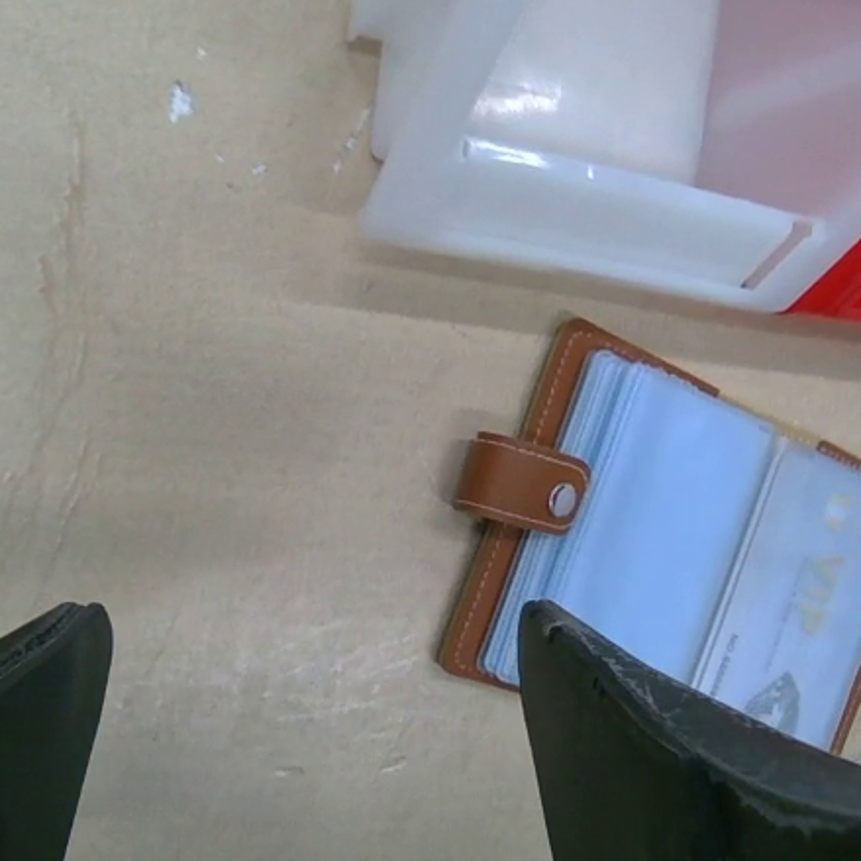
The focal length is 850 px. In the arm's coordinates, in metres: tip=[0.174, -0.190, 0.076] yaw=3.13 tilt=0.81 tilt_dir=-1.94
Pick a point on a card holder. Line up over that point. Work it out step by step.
Card holder: pixel (707, 530)
Going straight down, the gripper lands at: (229, 557)
Error right in the picture ≈ 0.138 m
Error up in the picture ≈ 0.002 m
Picture right, in the arm's axes = (cos(yaw), sin(yaw)) = (cos(3.13), sin(3.13)) = (-1.000, 0.012)
Picture up, in the arm's axes = (-sin(yaw), cos(yaw)) = (-0.012, -1.000)
Move = error right × picture right + error up × picture up = 0.138 × (-1.000, 0.012) + 0.002 × (-0.012, -1.000) = (-0.138, 0.000) m
Target = tip + move = (0.174, -0.190) + (-0.138, 0.000) = (0.036, -0.190) m
Length of the move = √((-0.138)² + 0.000²) = 0.138 m
Lined up already (within 0.02 m)? 0.138 ≥ 0.02, so no
